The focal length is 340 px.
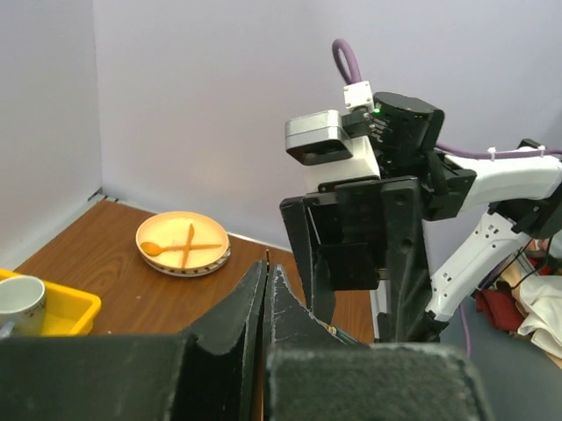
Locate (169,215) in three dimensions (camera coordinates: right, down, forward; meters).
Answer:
(-0.283, 0.005, 0.822)

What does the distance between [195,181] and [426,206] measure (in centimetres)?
65.4

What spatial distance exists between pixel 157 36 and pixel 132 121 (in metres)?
0.21

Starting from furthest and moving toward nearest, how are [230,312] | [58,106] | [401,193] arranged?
[58,106] → [401,193] → [230,312]

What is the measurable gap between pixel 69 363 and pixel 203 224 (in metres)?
0.83

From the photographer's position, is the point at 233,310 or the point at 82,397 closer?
the point at 82,397

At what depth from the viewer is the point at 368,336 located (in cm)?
70.6

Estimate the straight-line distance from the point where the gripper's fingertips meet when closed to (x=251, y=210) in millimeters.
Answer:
758

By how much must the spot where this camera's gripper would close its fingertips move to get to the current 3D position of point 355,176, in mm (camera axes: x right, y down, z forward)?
(60, -52, 113)

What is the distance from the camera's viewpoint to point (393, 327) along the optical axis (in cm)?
22.8

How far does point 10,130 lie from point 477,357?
100.2 cm

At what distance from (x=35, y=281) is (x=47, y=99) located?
0.36 meters

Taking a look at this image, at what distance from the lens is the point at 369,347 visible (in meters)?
0.03

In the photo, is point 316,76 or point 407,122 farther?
point 316,76

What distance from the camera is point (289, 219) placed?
274 millimetres

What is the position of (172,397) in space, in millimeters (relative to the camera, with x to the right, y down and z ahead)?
(-11, 18, 34)

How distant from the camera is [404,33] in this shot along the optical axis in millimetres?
659

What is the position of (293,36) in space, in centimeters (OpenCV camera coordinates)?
(1.4, -35.7, 68.6)

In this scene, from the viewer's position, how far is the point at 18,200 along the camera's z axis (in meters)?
0.65

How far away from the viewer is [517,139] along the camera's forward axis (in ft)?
2.41

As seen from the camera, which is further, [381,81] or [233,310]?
[381,81]

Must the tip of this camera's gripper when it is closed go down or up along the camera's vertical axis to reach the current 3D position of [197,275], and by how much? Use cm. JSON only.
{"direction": "down", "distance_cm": 10.6}

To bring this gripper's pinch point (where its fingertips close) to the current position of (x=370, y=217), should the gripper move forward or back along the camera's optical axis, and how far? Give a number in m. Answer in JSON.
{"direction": "forward", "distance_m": 0.112}

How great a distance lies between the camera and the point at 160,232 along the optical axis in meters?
0.79

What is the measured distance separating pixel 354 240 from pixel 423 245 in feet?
0.17

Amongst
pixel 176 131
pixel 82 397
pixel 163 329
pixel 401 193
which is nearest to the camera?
pixel 82 397

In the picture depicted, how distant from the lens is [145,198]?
926mm
